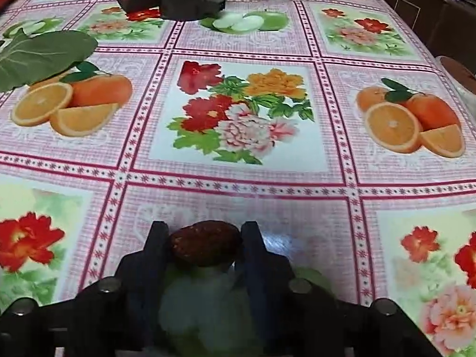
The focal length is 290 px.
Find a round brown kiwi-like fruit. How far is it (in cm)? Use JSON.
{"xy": [206, 242], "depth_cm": 11.3}
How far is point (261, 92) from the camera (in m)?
0.189
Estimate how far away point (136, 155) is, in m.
0.157
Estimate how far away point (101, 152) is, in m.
0.158
